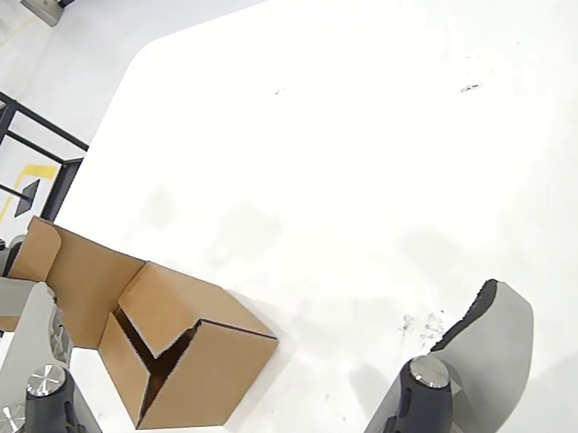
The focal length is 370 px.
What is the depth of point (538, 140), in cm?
20.8
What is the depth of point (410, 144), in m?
0.262
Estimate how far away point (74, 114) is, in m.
2.586
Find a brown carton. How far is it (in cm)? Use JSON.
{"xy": [180, 350], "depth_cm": 22.9}
